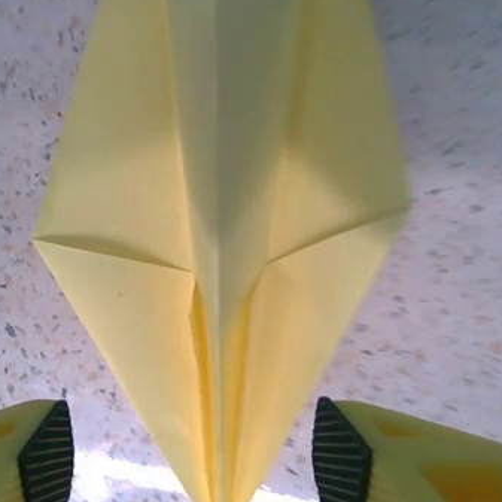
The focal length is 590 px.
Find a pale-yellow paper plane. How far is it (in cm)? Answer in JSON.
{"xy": [224, 210], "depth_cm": 17.3}
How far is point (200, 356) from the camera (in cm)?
18.0
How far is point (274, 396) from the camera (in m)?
0.179
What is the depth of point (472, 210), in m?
0.184
